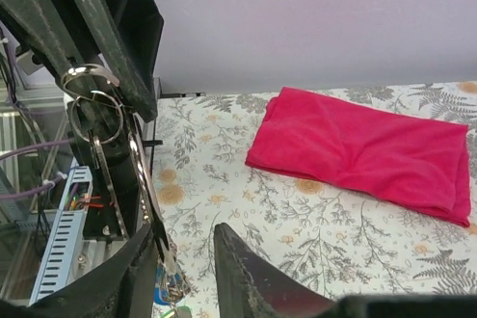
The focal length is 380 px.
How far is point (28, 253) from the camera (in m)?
0.499
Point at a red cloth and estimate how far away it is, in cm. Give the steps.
Pixel: (407, 160)
Opposite edges: (263, 119), (468, 176)
Apparent size = sqrt((468 - 263)^2 + (176 - 119)^2) = 213 px
Physical size ≈ 30.5 cm
Depth = focal length * physical size / apparent size = 380 * 30.5 / 213 = 54.4 cm
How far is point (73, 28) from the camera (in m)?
0.128
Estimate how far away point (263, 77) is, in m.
0.778
